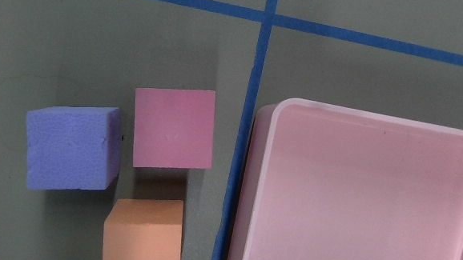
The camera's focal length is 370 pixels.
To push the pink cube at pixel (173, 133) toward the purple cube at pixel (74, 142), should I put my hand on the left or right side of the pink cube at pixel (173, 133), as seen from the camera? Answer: Right.
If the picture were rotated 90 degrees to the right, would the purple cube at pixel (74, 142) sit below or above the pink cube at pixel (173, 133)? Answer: Above.
